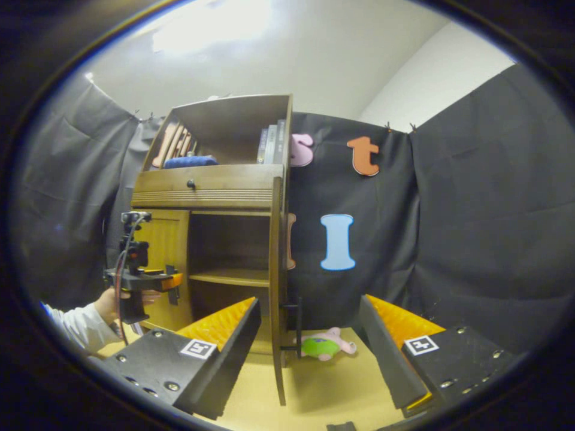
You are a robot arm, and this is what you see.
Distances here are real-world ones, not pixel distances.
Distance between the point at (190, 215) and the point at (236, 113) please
around 60.7 cm

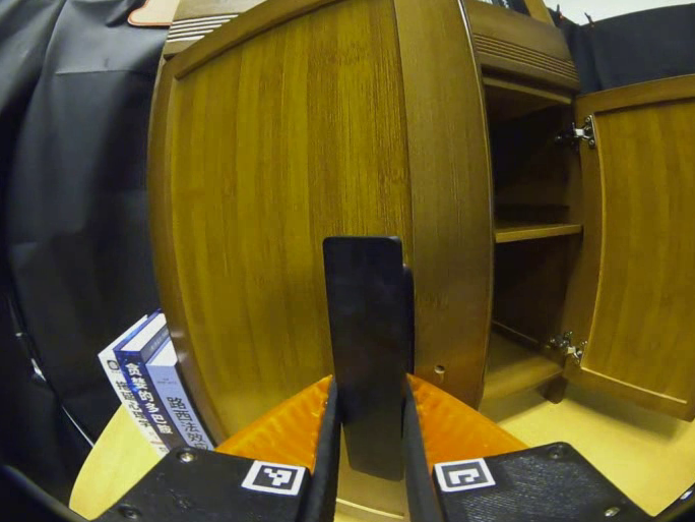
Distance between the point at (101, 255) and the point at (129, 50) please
around 44.9 cm

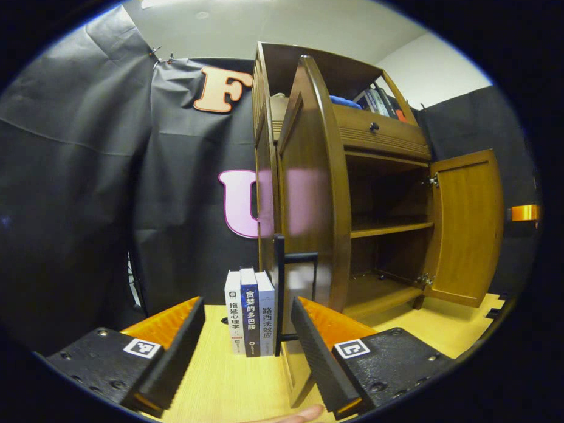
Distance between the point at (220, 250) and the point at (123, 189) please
around 37.1 cm

